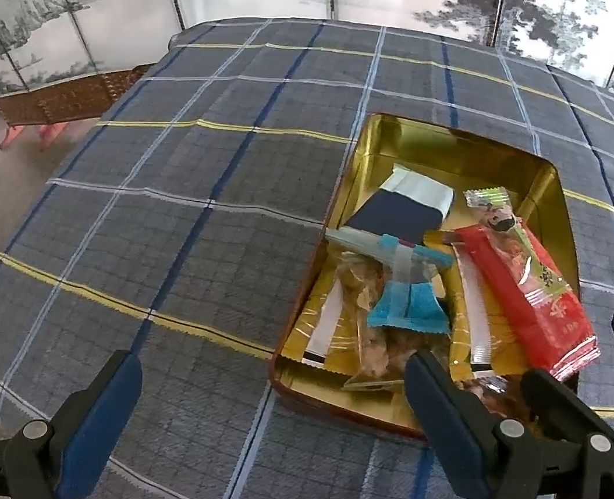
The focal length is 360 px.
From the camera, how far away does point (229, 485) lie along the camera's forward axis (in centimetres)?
17.1

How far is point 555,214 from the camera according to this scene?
24.1 cm

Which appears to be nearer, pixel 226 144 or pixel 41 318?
pixel 41 318

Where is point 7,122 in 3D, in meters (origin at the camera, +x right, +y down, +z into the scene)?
(-1.745, -0.779, 1.473)

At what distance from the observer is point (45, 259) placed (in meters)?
0.27

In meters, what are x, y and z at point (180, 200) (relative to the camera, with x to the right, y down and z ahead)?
(-0.112, -0.044, 0.304)

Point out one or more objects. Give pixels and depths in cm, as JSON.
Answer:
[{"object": "light blue wrapper", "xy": [408, 309], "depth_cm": 17.8}, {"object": "dark blue packet", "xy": [397, 216], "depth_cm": 23.7}, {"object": "gold tin", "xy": [472, 146], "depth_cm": 27.6}, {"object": "green-striped candy stick", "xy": [501, 221], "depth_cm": 17.4}, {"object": "plaid cloth", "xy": [181, 210], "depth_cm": 29.7}, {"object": "red packet", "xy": [536, 303], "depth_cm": 15.7}]

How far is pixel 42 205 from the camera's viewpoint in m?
0.31

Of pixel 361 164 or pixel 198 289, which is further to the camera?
pixel 361 164

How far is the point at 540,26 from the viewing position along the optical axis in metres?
0.73

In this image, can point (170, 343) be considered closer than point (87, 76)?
Yes

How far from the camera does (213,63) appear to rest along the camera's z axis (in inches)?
18.15

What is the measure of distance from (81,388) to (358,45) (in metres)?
0.55

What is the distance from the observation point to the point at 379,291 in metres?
0.20

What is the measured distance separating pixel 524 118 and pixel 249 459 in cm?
46.1

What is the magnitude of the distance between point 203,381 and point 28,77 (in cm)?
184.7

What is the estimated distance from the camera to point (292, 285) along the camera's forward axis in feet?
0.82

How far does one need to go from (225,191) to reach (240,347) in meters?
0.14
